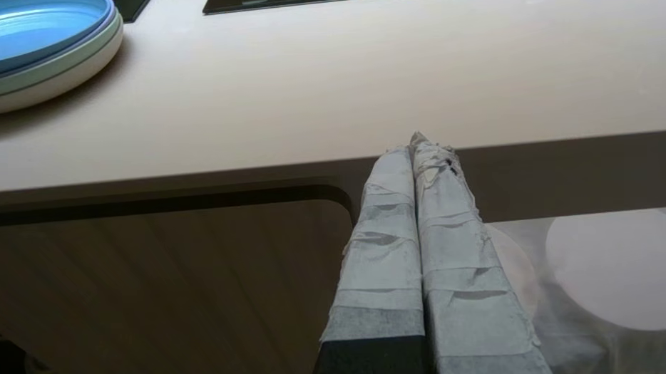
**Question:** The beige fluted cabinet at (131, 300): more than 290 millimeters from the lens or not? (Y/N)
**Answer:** Y

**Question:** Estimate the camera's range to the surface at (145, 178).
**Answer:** About 337 millimeters

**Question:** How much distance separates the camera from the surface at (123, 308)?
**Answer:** About 467 millimeters

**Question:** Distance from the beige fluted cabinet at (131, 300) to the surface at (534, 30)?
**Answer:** About 460 millimeters

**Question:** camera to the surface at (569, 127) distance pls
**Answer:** About 307 millimeters

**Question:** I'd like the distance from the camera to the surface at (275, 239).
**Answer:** About 376 millimeters

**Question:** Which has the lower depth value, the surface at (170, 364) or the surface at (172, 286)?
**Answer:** The surface at (172, 286)

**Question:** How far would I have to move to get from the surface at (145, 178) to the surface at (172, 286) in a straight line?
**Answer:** About 137 millimeters

